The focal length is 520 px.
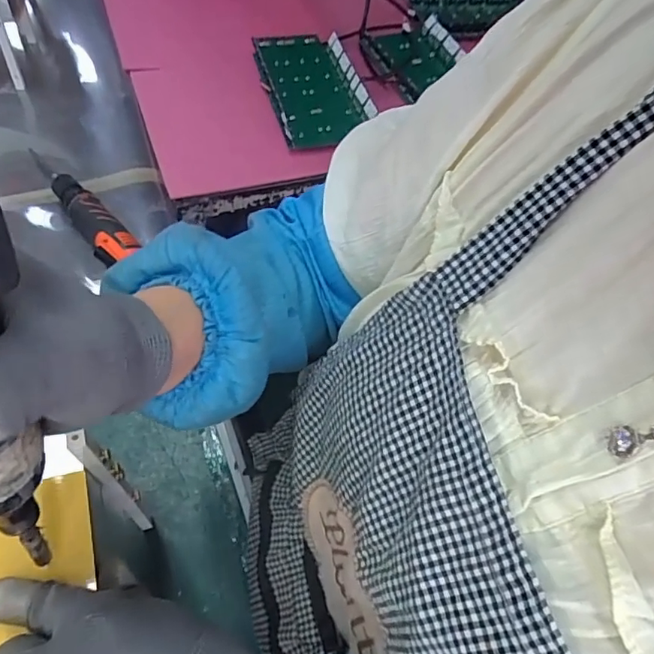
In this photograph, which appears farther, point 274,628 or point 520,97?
point 274,628

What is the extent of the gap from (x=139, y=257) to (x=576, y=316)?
0.21 m

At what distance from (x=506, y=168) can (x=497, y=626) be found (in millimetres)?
189

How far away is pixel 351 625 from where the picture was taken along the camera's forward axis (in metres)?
0.29

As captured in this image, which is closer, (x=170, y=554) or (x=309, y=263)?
(x=309, y=263)

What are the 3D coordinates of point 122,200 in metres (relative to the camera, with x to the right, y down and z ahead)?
(-0.274, -0.168, 0.669)

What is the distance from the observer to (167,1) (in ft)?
3.12

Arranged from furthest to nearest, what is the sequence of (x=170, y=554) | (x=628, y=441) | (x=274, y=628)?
1. (x=170, y=554)
2. (x=274, y=628)
3. (x=628, y=441)

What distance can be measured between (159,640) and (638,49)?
30.8cm

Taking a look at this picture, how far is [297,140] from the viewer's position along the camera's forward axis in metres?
0.77

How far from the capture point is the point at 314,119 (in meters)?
0.81

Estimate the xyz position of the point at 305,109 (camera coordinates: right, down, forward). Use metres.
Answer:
(-0.038, -0.347, 0.823)

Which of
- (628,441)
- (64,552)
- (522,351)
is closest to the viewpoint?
(628,441)

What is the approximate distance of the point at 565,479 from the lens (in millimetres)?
194

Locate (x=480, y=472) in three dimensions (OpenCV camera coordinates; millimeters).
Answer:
(63, 60, 228)

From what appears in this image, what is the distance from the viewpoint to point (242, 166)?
30.16 inches

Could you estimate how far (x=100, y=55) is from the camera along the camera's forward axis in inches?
34.64

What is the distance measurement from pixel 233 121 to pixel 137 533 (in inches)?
24.60

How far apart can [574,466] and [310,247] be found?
204mm

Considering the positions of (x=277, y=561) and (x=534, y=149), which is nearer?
(x=534, y=149)

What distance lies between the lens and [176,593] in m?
0.46

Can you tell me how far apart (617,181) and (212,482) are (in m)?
0.43

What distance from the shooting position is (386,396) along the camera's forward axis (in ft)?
0.83
